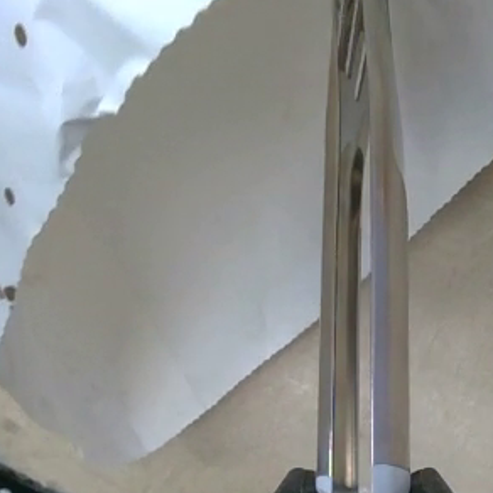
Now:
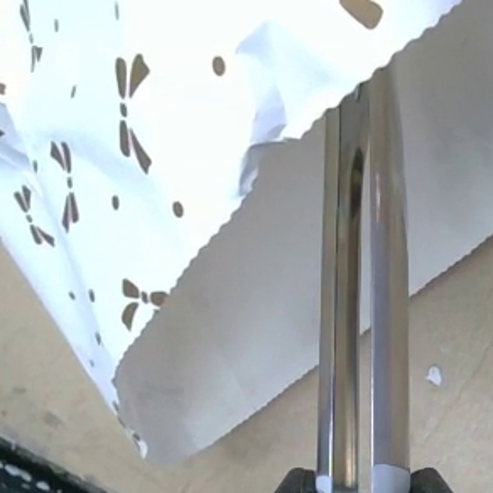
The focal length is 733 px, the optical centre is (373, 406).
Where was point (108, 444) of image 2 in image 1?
[66, 449]
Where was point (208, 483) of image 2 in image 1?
[165, 485]
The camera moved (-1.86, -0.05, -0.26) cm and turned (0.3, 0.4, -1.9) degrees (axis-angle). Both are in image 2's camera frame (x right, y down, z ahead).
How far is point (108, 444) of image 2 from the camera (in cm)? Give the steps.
In image 1: (66, 449)
Lens distortion: small
Without the rotation = (66, 449) rotated by (-0.3, -0.4, 1.9) degrees = (59, 443)
Parallax in x = 59 - 108 = -49 px
Pixels from centre = 59 - 373 = -314 px
Depth = (focal length * move right - pixels from centre * move ahead) / parallax = (733 * (-1.86) - (-314) * (-0.26)) / (-49) = (-1363.38 - 81.64) / (-49) = -1445.02 / (-49) = 29.5 cm
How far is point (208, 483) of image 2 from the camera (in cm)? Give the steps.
In image 1: (165, 485)
Lens distortion: small
Without the rotation = (165, 485) rotated by (-0.3, -0.4, 1.9) degrees = (157, 482)
Parallax in x = 157 - 208 = -51 px
Pixels from centre = 157 - 373 = -216 px
Depth = (focal length * move right - pixels from centre * move ahead) / parallax = (733 * (-1.86) - (-216) * (-0.26)) / (-51) = (-1363.38 - 56.16) / (-51) = -1419.54 / (-51) = 27.8 cm
